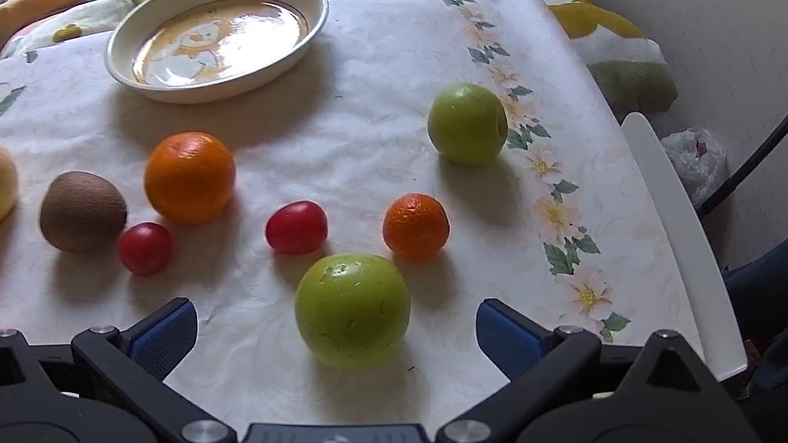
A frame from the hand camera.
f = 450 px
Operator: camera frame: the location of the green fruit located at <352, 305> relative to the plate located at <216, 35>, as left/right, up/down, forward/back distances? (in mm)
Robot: right by 114 mm, then down by 190 mm, then back by 193 mm
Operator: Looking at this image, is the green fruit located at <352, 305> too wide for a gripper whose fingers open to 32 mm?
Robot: yep
